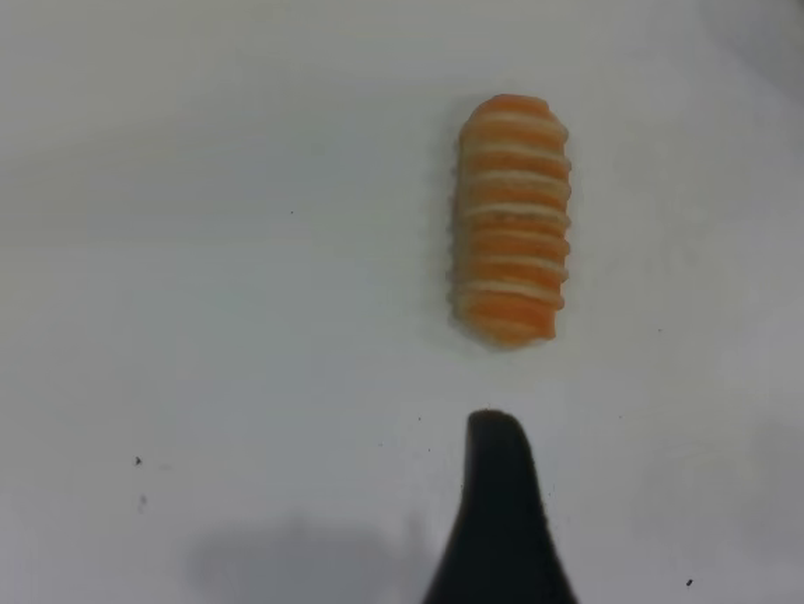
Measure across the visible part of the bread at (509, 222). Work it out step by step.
True size ≈ 14.8 cm
Endpoints: (507, 346), (513, 95)
Apparent size = √((513 − 507)² + (346 − 95)²) = 251 px
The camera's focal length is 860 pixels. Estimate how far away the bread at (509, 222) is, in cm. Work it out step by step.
Depth = focal length × true size ÷ apparent size = 860 × 14.8 ÷ 251 = 50.7 cm
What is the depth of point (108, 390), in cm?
47.2
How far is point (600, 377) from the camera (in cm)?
48.2
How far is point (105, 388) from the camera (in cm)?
47.3
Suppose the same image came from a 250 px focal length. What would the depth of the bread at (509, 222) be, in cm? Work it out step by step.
Depth = focal length × true size ÷ apparent size = 250 × 14.8 ÷ 251 = 14.7 cm
